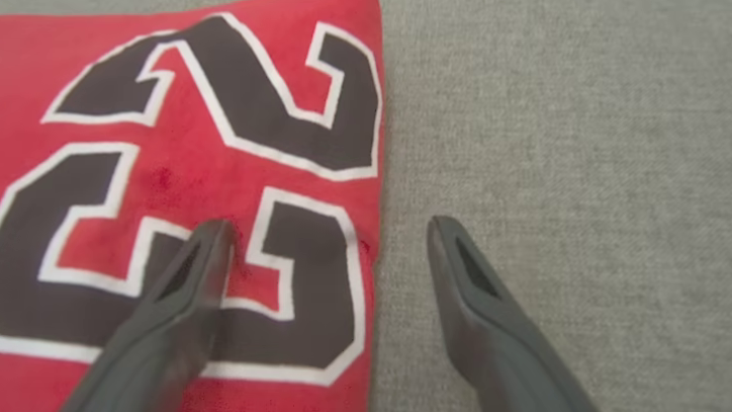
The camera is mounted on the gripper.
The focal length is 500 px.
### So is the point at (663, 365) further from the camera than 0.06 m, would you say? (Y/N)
Y

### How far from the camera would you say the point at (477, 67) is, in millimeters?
160 mm

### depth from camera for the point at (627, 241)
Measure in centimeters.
11.7 cm

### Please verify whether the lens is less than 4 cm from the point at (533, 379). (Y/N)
N

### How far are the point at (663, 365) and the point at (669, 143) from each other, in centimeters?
6.0 cm

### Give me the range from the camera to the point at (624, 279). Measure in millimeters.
112 mm

